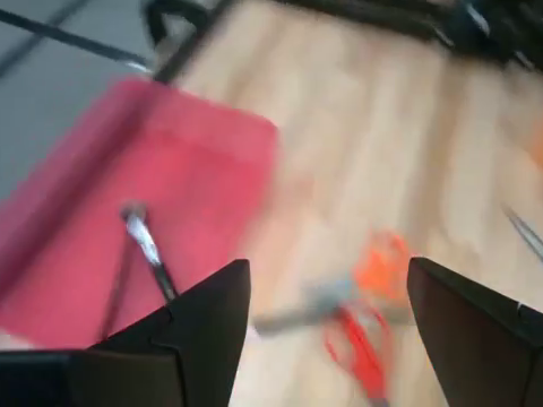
1. How far to the side of the end effector does the thin dark brush @ x=147, y=249 lie? Answer in a sentence.
In the left-right direction, the thin dark brush @ x=147, y=249 is displaced from the claw by 15.9 cm to the left.
2. Please estimate how far the thin dark brush @ x=147, y=249 lies ahead of the gripper tips along its pointing axis. Answer in a sentence.
In the gripper's forward direction, the gap from the tips to the thin dark brush @ x=147, y=249 measures 21.8 cm.
